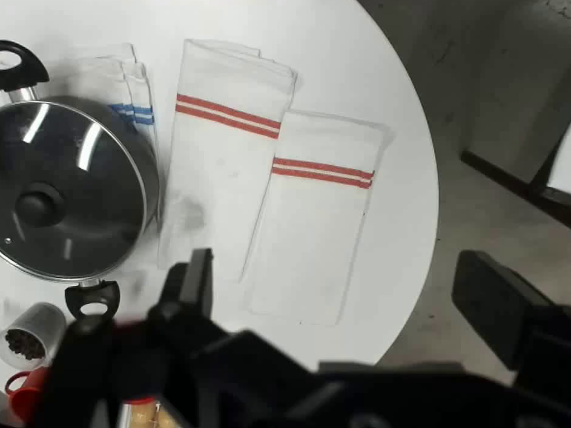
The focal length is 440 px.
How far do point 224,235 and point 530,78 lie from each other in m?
1.09

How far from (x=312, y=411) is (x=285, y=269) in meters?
0.62

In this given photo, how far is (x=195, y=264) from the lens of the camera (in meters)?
0.14

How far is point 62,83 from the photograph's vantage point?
23.18 inches

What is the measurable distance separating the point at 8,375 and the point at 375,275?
0.70m

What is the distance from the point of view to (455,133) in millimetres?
1372

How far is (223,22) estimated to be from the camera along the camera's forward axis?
56.8cm

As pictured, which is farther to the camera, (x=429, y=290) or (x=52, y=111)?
(x=429, y=290)

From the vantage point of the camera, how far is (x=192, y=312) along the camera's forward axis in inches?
4.44

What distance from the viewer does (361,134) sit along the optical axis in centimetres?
62.2

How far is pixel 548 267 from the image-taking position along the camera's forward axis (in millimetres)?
1535

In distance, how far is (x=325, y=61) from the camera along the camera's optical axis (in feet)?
1.93

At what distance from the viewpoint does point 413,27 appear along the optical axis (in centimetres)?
126.6

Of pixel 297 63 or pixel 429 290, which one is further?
pixel 429 290

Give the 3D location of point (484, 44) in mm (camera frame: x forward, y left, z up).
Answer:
(1283, -548, 470)

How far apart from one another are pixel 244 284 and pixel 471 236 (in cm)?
102.9

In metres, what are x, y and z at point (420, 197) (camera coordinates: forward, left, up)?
(0.659, -0.193, 0.024)

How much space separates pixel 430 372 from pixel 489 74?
1.40m

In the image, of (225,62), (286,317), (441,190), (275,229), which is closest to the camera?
(225,62)

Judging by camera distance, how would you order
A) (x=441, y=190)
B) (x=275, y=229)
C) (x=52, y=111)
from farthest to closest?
1. (x=441, y=190)
2. (x=275, y=229)
3. (x=52, y=111)

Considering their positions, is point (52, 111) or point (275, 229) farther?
point (275, 229)

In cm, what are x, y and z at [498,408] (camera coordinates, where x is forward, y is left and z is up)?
(8.8, -4.0, -3.7)

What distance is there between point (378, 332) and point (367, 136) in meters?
0.33
